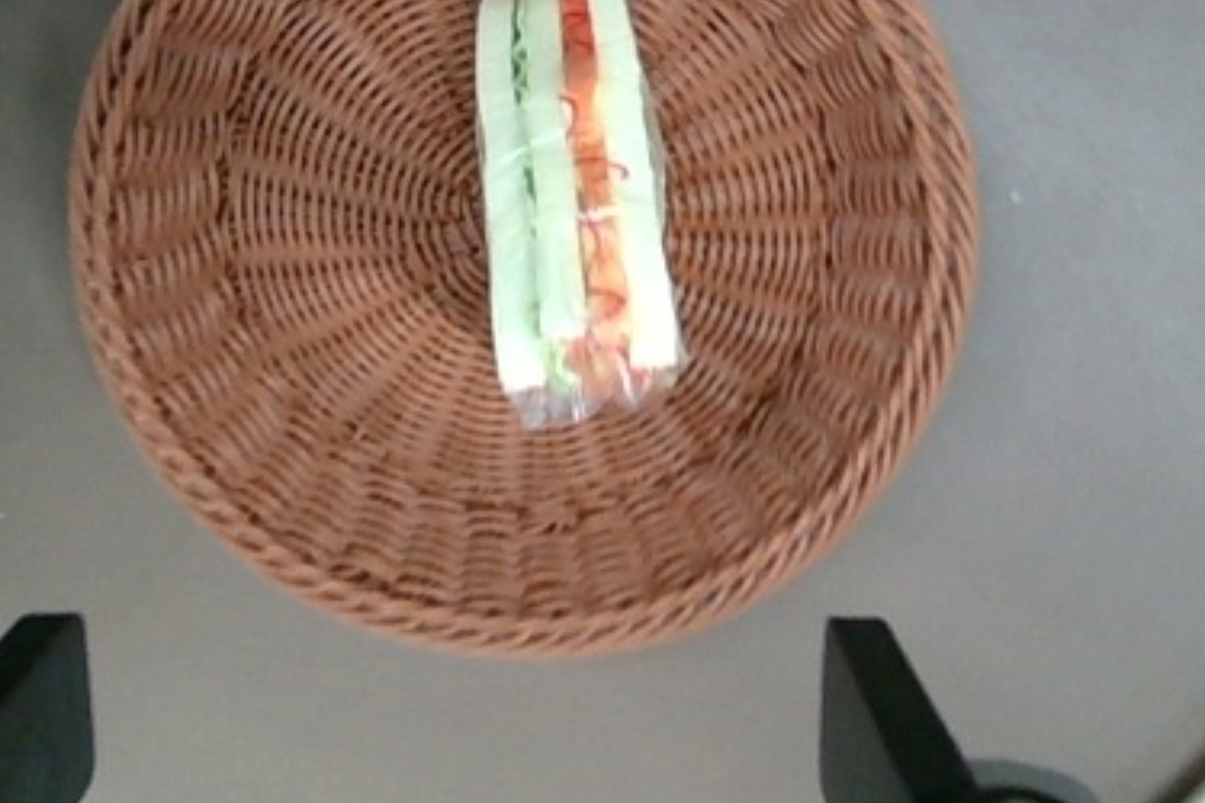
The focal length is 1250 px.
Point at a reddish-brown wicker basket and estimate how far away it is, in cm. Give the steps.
Pixel: (274, 168)
Opposite edges: (72, 215), (975, 215)
Span in the image = 975 - 72 = 903 px
True span ≈ 29.2 cm
Depth = focal length · true span / span in the image = 1250 · 29.2 / 903 = 40.4 cm
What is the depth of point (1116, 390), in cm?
46.7
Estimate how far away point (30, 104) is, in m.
0.456
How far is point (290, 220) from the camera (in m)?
0.449
